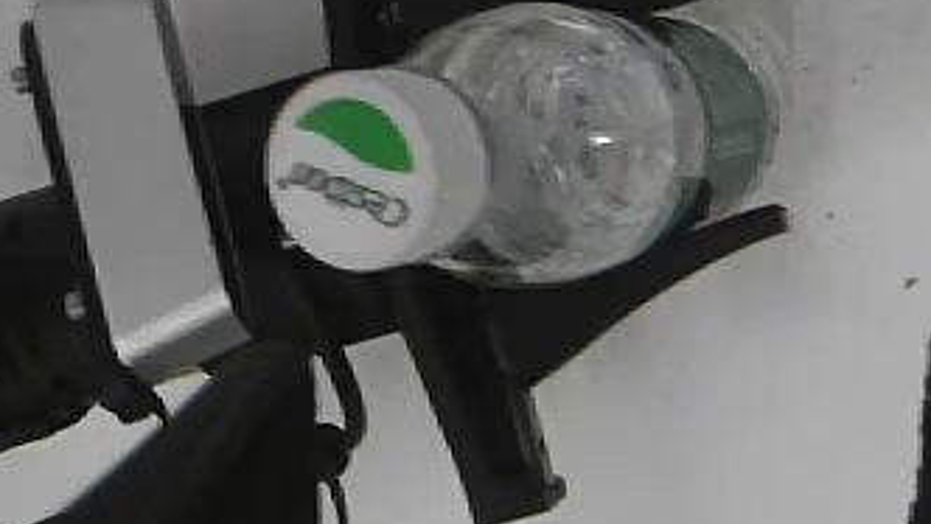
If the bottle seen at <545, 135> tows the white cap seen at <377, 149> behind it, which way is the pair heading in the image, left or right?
right
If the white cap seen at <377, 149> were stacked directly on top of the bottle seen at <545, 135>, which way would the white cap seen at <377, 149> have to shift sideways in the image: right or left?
right
